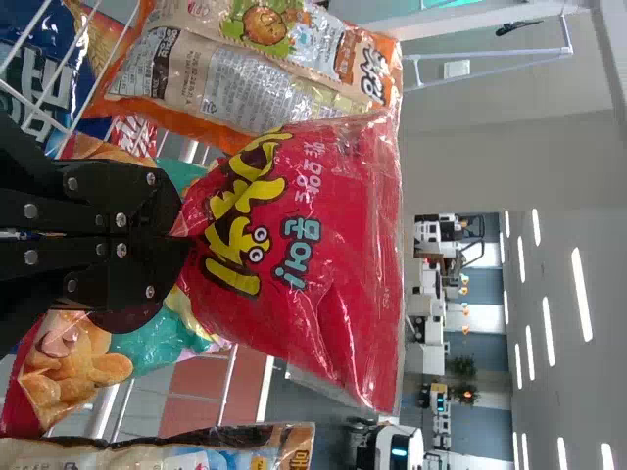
Locate a red bag and estimate the distance from the camera (centimeters). [314, 256], 12.9cm
